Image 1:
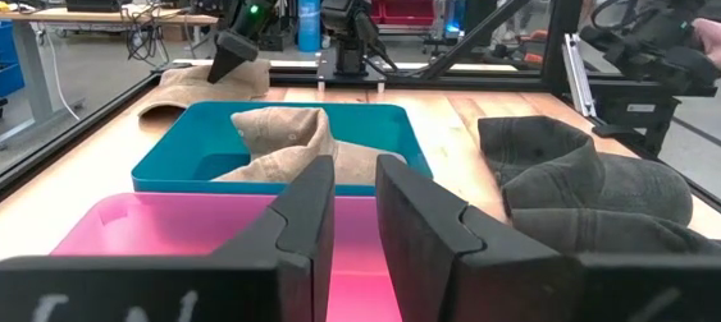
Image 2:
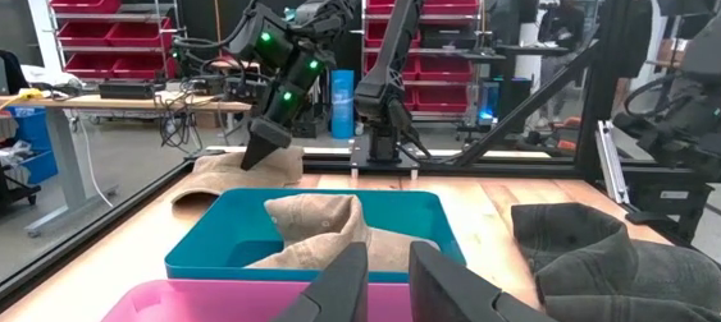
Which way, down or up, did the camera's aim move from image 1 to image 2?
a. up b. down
a
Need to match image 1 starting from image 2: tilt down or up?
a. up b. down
b
